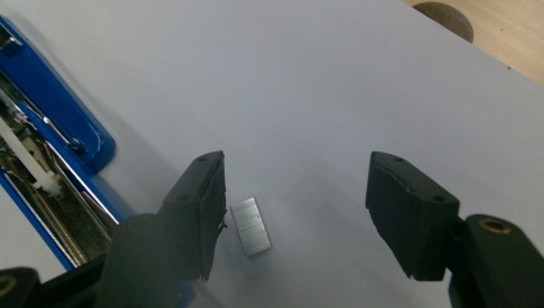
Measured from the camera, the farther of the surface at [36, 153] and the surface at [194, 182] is the surface at [36, 153].
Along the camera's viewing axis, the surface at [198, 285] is 5.0 in out.
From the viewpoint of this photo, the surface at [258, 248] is 4.9 in away.
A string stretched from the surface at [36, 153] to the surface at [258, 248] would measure 4.0 in.
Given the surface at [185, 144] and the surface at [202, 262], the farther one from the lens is the surface at [185, 144].
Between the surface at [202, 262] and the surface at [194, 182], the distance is 0.8 in.
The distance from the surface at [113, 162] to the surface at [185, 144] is 1.5 in.
